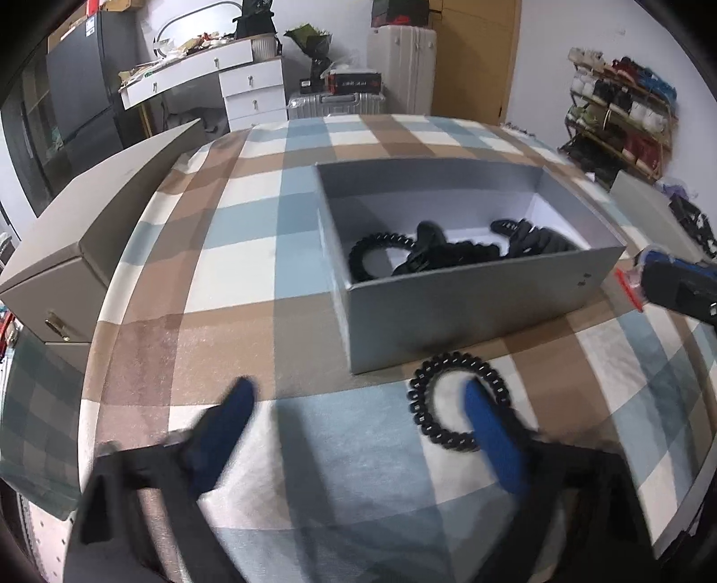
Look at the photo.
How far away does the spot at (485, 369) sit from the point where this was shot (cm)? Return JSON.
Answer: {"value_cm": 13.0}
